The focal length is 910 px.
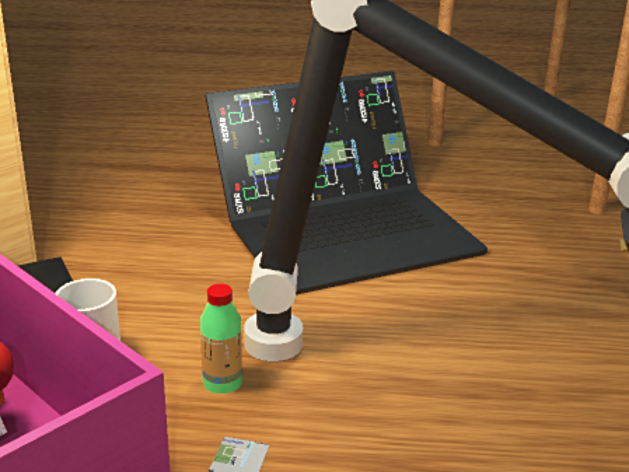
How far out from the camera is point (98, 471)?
2.816ft

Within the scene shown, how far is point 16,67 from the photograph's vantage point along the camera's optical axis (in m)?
2.189

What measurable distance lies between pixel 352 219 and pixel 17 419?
25.67 inches

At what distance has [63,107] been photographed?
6.445ft

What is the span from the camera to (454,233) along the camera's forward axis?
1.472m

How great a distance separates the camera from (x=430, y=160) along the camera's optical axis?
1757 millimetres

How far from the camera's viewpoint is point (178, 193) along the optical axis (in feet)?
5.258

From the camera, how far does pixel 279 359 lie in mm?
1170

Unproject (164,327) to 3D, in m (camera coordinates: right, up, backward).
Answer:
(-0.205, -0.124, -1.239)

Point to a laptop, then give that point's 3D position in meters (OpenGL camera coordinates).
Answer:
(352, 188), at (0.066, 0.083, -1.572)

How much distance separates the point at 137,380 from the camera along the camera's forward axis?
0.862 metres

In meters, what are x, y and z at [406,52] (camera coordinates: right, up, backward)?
(0.097, 0.192, -0.951)
